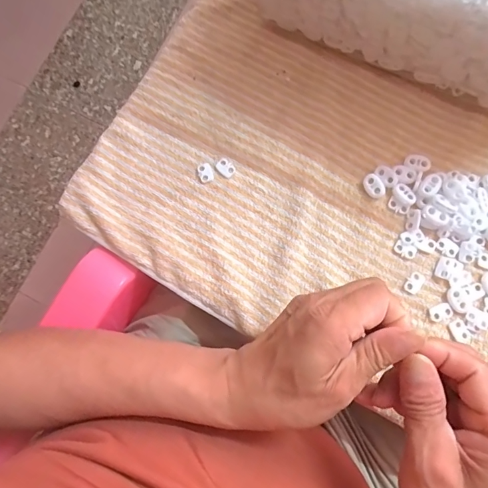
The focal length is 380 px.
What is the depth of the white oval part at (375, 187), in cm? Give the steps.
Endpoints: (366, 175), (381, 197)
True size ≈ 2.4 cm
Size in the image = √((381 − 366)² + (197 − 175)²) = 27 px
Depth = focal length × true size ÷ size in the image = 380 × 2.4 ÷ 27 = 33.8 cm
